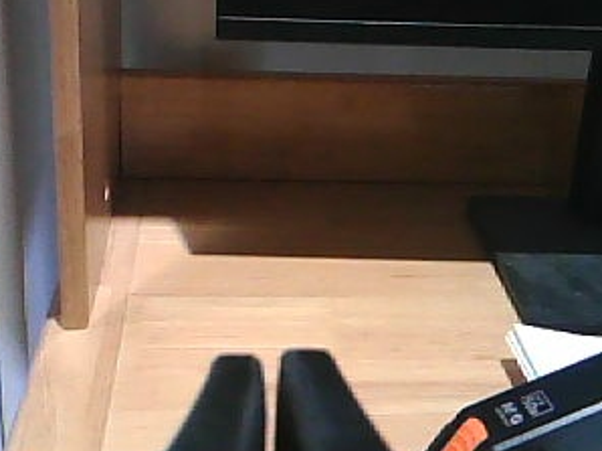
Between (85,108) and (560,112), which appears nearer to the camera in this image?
(85,108)

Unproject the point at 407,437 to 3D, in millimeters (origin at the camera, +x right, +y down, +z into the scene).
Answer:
(48, 96, 463)

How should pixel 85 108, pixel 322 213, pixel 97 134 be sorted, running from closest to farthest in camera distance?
pixel 85 108
pixel 97 134
pixel 322 213

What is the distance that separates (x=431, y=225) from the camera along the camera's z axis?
680mm

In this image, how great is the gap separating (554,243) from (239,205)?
21.5cm

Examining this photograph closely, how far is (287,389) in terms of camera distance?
106 millimetres

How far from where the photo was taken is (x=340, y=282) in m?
0.592

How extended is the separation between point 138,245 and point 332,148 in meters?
0.188

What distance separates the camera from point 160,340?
529mm

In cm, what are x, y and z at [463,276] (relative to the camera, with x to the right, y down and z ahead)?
(9.9, 3.1, 61.7)

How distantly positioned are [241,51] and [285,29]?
188 mm

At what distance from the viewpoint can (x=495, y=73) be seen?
75.8cm

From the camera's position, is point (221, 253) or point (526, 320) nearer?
point (526, 320)

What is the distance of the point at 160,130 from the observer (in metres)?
0.742

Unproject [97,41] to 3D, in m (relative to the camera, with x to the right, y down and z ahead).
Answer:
(-0.120, -0.109, 0.581)

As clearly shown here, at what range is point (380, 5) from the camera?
0.557 m

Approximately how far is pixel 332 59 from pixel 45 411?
1.222 ft

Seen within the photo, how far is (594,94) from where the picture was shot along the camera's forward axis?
683 mm

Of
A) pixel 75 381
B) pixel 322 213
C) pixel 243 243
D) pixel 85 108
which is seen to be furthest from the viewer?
pixel 322 213

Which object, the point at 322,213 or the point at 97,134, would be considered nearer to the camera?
the point at 97,134

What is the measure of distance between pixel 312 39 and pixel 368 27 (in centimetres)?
3.3

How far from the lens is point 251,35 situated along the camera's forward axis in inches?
22.15

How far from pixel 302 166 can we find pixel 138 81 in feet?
0.453
